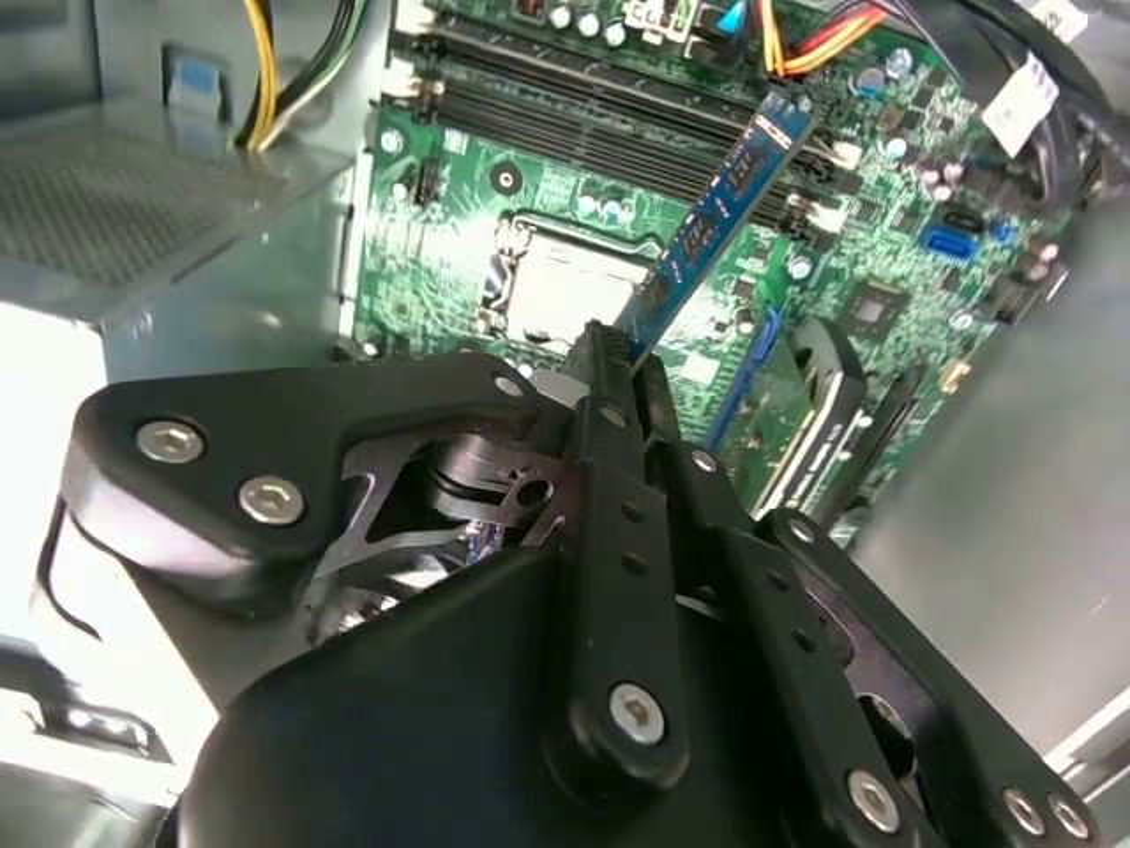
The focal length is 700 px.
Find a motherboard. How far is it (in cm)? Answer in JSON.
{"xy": [551, 133], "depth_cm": 24.2}
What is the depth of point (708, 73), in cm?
23.0
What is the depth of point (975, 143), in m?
0.231
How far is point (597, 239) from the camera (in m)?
0.261
